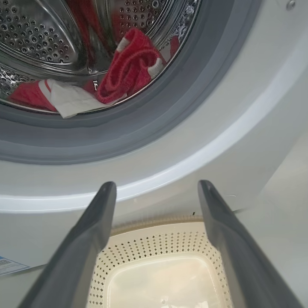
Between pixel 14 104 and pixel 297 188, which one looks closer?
pixel 14 104

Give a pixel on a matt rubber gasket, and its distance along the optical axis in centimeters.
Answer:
[85,141], 21.5 centimeters

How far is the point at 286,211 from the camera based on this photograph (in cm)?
48.8

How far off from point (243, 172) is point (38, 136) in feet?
0.886

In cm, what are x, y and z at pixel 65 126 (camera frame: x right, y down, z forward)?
(-9.5, -2.9, 22.4)

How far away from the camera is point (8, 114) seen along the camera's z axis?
0.214 metres

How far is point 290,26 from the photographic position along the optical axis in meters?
0.159

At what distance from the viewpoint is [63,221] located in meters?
0.274

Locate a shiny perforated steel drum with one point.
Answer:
[8, 39]

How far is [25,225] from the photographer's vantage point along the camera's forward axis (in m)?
0.250

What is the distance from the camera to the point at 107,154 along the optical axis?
0.714 ft

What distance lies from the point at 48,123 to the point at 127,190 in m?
0.123

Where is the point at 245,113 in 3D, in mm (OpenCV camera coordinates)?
(97, -43, 225)

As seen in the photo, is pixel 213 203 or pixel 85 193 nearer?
pixel 213 203

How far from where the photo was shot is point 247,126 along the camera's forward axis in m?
0.232

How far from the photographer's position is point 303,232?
1.500ft

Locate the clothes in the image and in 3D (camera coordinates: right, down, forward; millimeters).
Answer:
[127, 70], at (-30, -93, 236)

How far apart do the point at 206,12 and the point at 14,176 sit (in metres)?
0.232

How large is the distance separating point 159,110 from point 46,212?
0.178 metres

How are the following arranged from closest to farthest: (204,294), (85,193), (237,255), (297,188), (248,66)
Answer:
(237,255) < (248,66) < (85,193) < (204,294) < (297,188)
